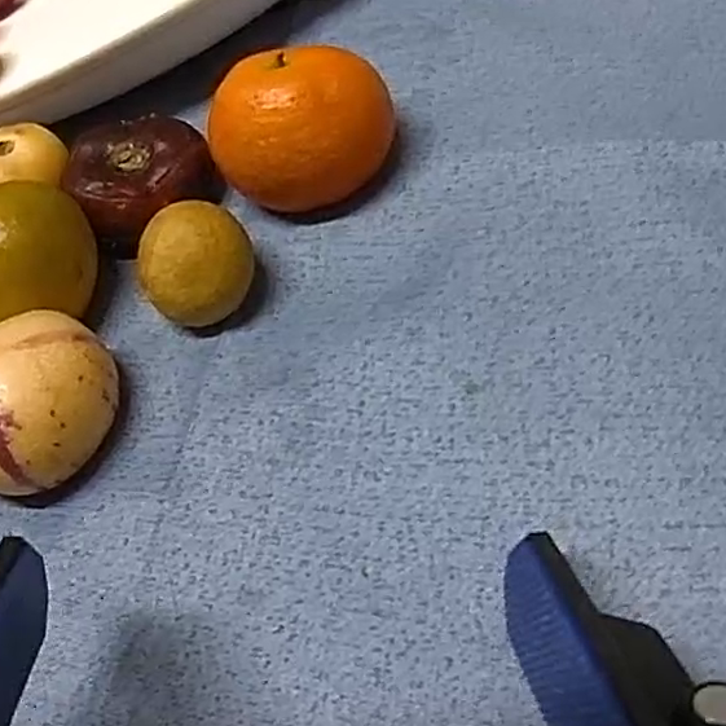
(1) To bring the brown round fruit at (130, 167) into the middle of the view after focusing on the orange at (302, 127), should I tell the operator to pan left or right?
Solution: left
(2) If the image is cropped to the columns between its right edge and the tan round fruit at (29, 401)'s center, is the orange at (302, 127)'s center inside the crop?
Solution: yes
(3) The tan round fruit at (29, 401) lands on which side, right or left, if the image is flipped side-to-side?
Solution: right
